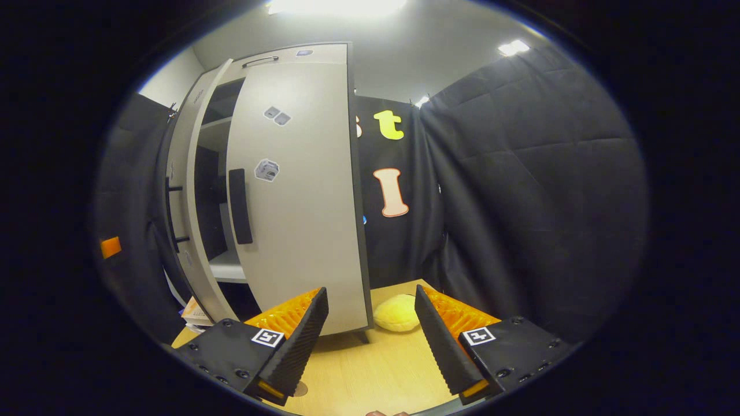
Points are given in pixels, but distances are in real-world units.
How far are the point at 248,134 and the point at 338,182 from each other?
0.676 feet

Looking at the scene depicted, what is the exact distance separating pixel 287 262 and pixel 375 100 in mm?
1317

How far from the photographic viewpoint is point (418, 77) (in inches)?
46.38

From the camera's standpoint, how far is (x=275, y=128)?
271mm

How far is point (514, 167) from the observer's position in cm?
59.7

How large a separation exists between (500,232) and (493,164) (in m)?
0.37

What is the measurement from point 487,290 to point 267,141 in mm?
1121

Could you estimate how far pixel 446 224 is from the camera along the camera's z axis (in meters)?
1.09

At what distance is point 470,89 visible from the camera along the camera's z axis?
71.4 cm

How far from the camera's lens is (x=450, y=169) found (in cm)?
101.9

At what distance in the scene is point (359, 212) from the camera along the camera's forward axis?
0.37 metres

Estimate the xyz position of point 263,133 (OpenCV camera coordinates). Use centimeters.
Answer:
(-19.3, -16.0, 26.3)

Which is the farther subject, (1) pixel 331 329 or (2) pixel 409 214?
(2) pixel 409 214

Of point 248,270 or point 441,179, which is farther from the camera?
point 441,179

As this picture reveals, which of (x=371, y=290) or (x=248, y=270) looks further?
(x=371, y=290)

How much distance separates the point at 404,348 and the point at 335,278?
0.40 m

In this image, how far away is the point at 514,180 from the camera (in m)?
0.61

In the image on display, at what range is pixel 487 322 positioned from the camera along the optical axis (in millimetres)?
73

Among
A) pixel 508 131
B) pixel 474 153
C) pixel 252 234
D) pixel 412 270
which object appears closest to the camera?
pixel 252 234

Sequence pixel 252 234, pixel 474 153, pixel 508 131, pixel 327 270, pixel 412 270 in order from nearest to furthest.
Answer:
1. pixel 252 234
2. pixel 327 270
3. pixel 508 131
4. pixel 474 153
5. pixel 412 270

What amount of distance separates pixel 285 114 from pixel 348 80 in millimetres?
183

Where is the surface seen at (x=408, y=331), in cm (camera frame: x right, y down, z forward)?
(13.6, 48.6, 52.5)

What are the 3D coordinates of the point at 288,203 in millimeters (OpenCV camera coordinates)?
(-145, -17, 305)
